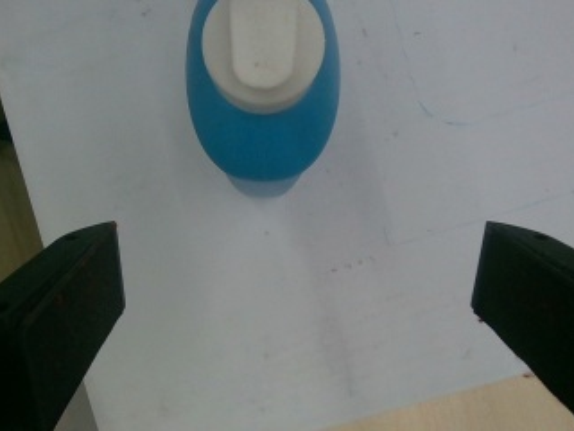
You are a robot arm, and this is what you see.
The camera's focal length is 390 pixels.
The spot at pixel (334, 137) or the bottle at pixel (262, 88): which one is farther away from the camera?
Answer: the spot at pixel (334, 137)
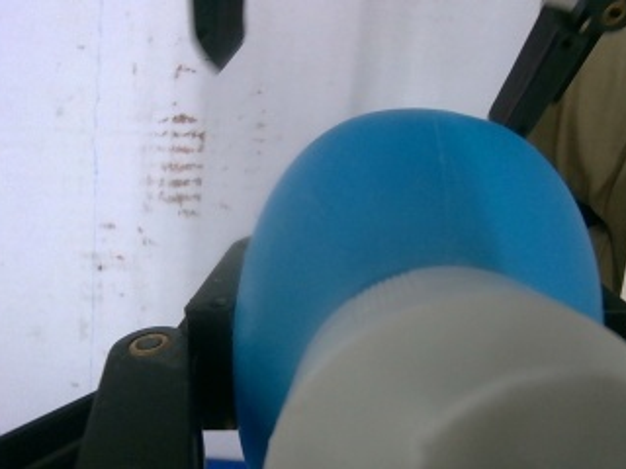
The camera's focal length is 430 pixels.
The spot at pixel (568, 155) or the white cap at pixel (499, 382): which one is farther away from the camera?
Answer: the spot at pixel (568, 155)
